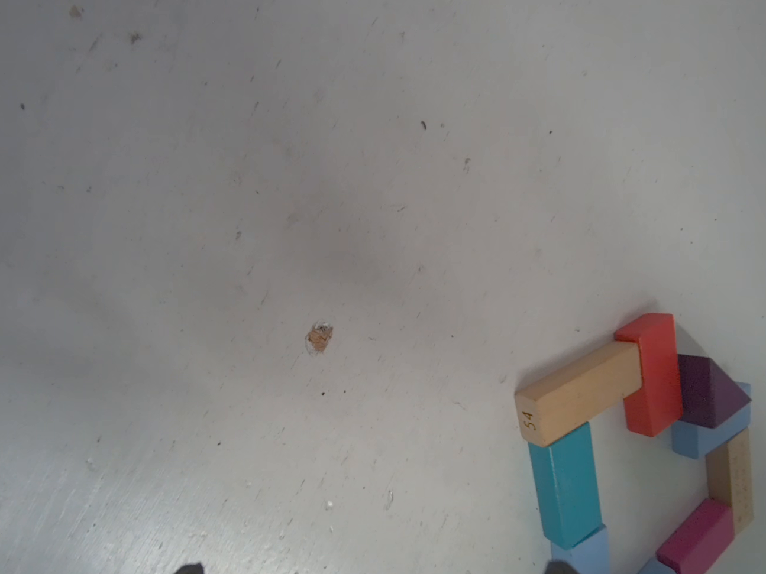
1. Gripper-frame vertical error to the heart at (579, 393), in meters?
0.03 m down
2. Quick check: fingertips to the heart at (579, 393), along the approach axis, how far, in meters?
Roughly 0.11 m
